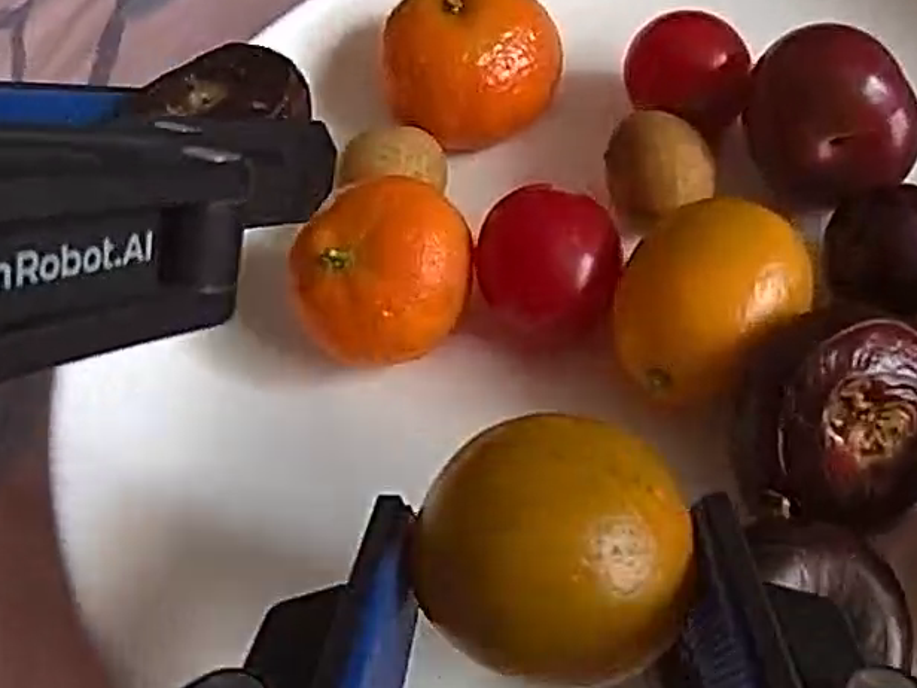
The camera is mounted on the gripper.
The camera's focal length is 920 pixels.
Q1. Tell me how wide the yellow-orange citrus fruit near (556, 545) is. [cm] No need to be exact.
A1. My estimate is 3 centimeters.

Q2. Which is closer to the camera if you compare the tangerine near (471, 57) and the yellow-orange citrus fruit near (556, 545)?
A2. The yellow-orange citrus fruit is nearer.

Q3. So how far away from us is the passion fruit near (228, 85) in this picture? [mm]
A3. Roughly 172 millimeters.

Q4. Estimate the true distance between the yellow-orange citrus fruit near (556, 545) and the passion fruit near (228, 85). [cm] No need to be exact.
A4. That's roughly 12 centimeters.

